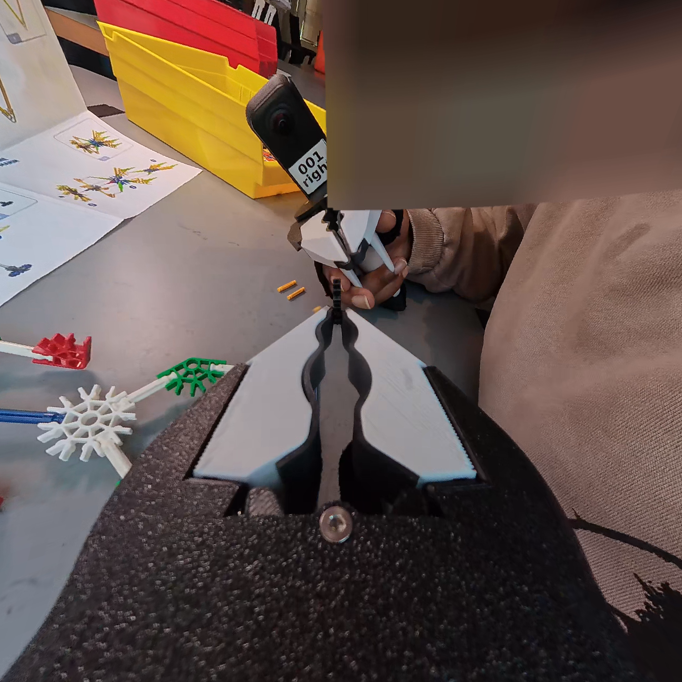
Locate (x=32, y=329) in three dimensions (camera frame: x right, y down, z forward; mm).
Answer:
(-192, -7, 181)

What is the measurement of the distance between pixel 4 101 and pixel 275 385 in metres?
0.45

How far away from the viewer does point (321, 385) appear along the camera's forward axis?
22.3 cm

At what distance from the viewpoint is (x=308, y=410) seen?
8.0 cm

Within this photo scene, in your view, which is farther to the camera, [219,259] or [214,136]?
[214,136]

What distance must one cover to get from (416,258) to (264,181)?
228mm

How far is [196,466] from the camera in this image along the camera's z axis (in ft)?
0.22

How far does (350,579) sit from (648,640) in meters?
0.18

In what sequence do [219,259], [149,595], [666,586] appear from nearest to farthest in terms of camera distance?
[149,595] < [666,586] < [219,259]

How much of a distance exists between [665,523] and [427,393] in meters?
0.14

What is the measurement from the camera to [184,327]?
21.9 centimetres

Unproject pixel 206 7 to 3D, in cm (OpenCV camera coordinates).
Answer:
(-23.1, -57.4, 49.8)

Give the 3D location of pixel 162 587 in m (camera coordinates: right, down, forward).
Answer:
(-0.027, 0.038, 0.044)

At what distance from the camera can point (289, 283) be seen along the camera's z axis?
29.3cm

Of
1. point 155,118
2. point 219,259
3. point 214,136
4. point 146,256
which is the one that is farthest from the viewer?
point 155,118

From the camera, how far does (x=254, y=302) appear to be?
0.26m

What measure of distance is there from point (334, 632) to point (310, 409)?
0.05 m

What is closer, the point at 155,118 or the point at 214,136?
the point at 214,136

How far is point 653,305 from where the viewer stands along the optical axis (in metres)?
0.16

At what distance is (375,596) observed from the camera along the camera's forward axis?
4.4 cm

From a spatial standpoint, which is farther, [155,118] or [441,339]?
[155,118]

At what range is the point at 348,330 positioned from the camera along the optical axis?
0.406ft

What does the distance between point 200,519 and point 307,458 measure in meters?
0.03
